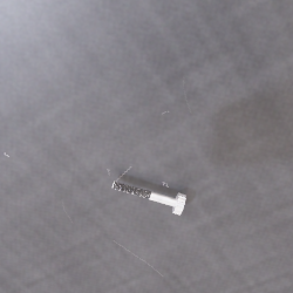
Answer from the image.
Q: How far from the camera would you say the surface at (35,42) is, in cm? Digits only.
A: 14.9
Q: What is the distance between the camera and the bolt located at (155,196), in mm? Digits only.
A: 169
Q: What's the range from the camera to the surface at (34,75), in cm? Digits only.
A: 15.4
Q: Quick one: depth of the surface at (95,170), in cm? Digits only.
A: 17.1
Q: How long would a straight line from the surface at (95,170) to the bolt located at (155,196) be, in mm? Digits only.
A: 22
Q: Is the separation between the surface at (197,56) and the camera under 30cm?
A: Yes.
